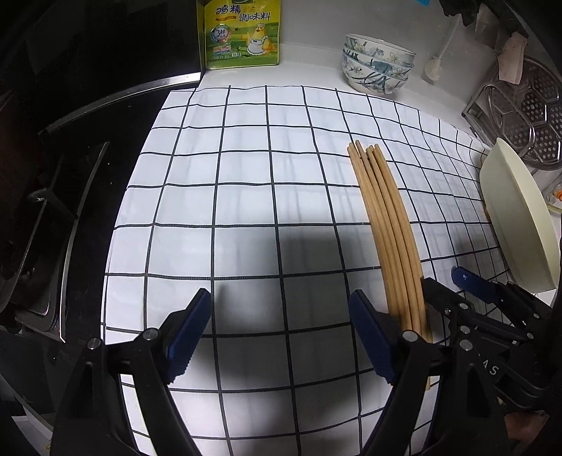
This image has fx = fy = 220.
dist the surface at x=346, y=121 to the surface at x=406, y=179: 10.0 cm
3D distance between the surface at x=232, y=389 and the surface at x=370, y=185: 20.4 cm
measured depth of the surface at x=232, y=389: 11.1 cm
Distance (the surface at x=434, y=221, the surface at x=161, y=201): 26.4 cm
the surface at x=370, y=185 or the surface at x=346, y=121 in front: the surface at x=370, y=185
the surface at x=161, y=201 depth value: 15.5 cm
